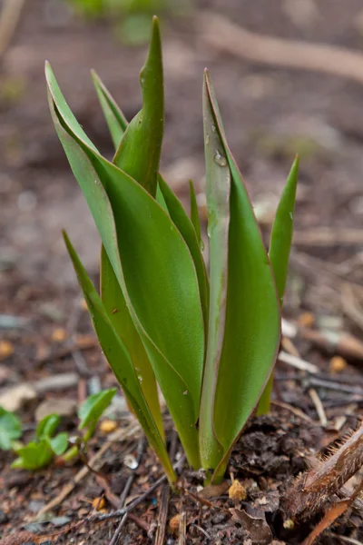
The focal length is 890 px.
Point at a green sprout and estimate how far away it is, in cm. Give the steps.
Position in the image: (172, 275)
Edge pixels: (154, 17), (220, 479)
Size in pixels = √((220 − 154)² + (479 − 17)²) = 467 px
Real size ≈ 13.5 cm
Depth = focal length × real size / size in pixels = 890 × 13.5 / 467 = 25.7 cm
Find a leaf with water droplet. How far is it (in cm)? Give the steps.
Position in the image: (232, 303)
Edge pixels: (207, 71), (221, 474)
Size in pixels = √((221 − 207)² + (474 − 71)²) = 403 px
Real size ≈ 11.4 cm
Depth = focal length × real size / size in pixels = 890 × 11.4 / 403 = 25.2 cm
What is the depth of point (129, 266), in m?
0.259
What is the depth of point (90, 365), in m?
0.403
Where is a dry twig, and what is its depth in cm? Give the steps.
Position in the image: (91, 463)
Edge pixels: (36, 518), (135, 422)
Size in pixels = √((135 − 36)² + (518 − 422)²) = 138 px
Real size ≈ 5.1 cm
Depth = focal length × real size / size in pixels = 890 × 5.1 / 138 = 32.9 cm
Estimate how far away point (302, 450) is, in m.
0.286
